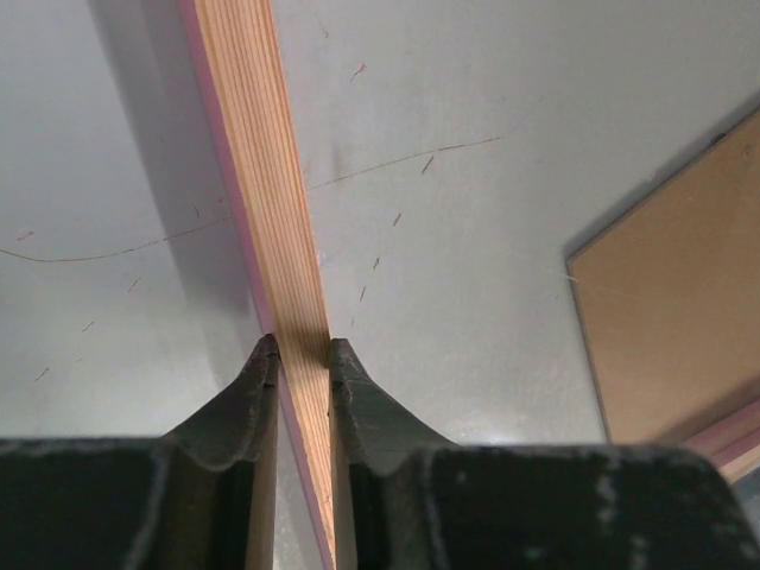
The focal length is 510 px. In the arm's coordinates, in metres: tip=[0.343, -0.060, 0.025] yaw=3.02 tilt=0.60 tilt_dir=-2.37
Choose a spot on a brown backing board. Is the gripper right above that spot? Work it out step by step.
Brown backing board: at (675, 273)
Going straight down, the gripper lands at: (288, 326)
Gap right in the picture ≈ 0.190 m
Gap up in the picture ≈ -0.013 m, after correcting for the viewing angle (in raw pixels, the point is above the landing spot)
Picture right, in the arm's axes = (cos(yaw), sin(yaw)) = (cos(3.02), sin(3.02)) = (-0.993, 0.121)
Picture up, in the arm's axes = (-sin(yaw), cos(yaw)) = (-0.121, -0.993)
Move = gap right × picture right + gap up × picture up = 0.190 × (-0.993, 0.121) + (-0.013) × (-0.121, -0.993) = (-0.187, 0.036) m
New position = tip + move = (0.343, -0.060) + (-0.187, 0.036) = (0.156, -0.024) m
Distance to move = √((-0.187)² + 0.036²) = 0.190 m
Lined up (within 0.02 m)? 0.190 ≥ 0.02, so no
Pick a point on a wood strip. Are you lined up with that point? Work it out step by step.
Wood strip: at (234, 42)
Going straight down, the gripper lands at: (288, 326)
Gap right in the picture ≈ -0.017 m
Gap up in the picture ≈ 0.082 m
Picture right, in the arm's axes = (cos(yaw), sin(yaw)) = (cos(3.02), sin(3.02)) = (-0.993, 0.121)
Picture up, in the arm's axes = (-sin(yaw), cos(yaw)) = (-0.121, -0.993)
Move = gap right × picture right + gap up × picture up = -0.017 × (-0.993, 0.121) + 0.082 × (-0.121, -0.993) = (0.007, -0.083) m
New position = tip + move = (0.343, -0.060) + (0.007, -0.083) = (0.350, -0.143) m
Distance to move = √(0.007² + (-0.083)²) = 0.083 m
Lined up (within 0.02 m)? 0.083 ≥ 0.02, so no
